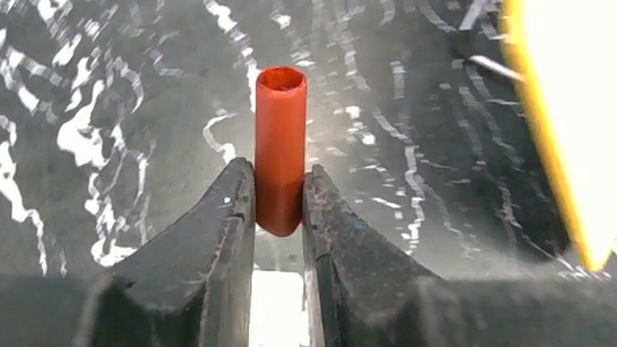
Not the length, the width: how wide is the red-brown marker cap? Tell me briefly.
About 0.011 m, judging by the image.
